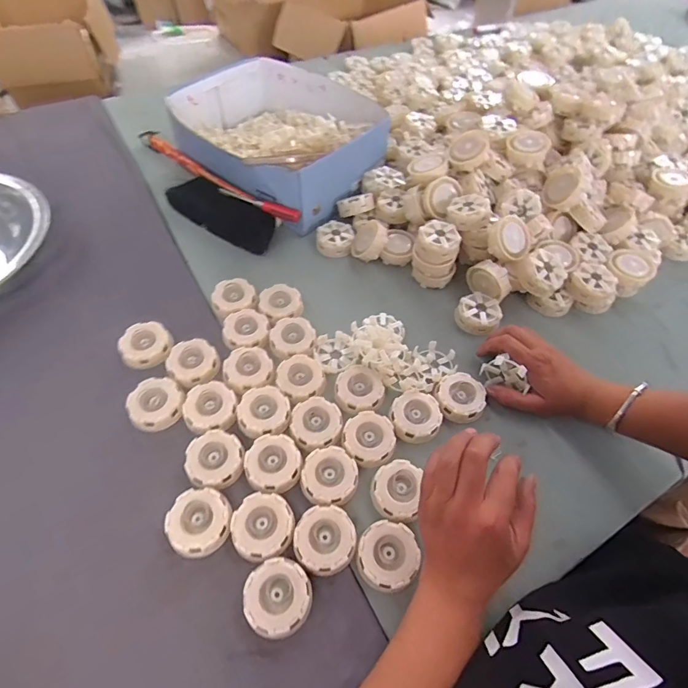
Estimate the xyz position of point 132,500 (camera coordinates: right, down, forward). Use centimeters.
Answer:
(-25.0, 18.6, 49.4)

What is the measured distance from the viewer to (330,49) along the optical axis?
222.5 cm

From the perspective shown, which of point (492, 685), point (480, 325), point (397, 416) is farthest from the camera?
point (480, 325)

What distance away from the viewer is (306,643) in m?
0.377

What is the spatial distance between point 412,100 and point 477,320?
1.760ft

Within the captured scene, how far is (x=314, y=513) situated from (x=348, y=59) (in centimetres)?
106.1

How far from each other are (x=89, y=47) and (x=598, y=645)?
2.620 metres

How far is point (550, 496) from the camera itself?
0.471 meters

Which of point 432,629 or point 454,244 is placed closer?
point 432,629

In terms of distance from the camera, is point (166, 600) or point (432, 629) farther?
point (166, 600)

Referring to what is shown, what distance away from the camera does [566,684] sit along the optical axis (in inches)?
10.13

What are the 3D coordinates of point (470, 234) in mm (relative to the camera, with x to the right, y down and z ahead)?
(185, -159, 611)

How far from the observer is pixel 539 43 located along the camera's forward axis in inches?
39.90

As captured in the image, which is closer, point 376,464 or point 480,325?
point 376,464

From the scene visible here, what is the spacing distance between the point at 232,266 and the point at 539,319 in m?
0.479

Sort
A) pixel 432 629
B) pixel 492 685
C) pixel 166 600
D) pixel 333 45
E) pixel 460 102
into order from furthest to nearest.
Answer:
pixel 333 45
pixel 460 102
pixel 166 600
pixel 432 629
pixel 492 685

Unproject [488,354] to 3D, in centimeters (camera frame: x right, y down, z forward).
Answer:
(18.8, 1.4, 54.6)

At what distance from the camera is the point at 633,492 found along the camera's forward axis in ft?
1.547

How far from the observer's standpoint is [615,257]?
0.607 meters

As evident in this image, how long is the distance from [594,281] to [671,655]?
0.463 meters

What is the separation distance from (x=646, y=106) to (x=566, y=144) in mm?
140

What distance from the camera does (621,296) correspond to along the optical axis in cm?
62.0

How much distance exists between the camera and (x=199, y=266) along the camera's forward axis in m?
0.657
